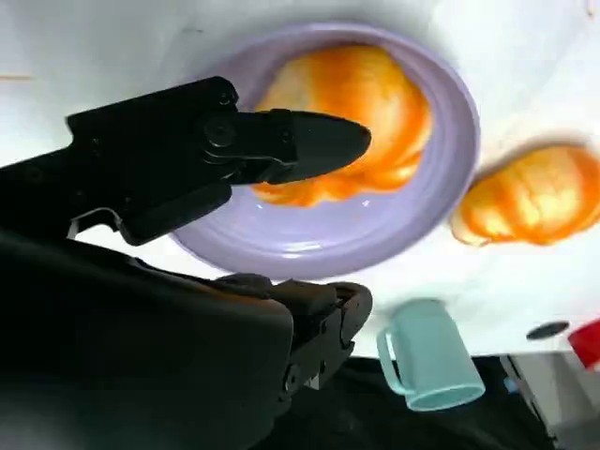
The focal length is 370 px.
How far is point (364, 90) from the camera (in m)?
0.163
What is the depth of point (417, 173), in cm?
24.5
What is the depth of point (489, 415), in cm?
84.7
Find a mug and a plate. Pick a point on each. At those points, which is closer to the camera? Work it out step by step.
Mug: at (427, 360), depth ≈ 35.9 cm
Plate: at (431, 201), depth ≈ 25.5 cm
Compare the depths: 25.5 < 35.9
Closer to the camera: plate
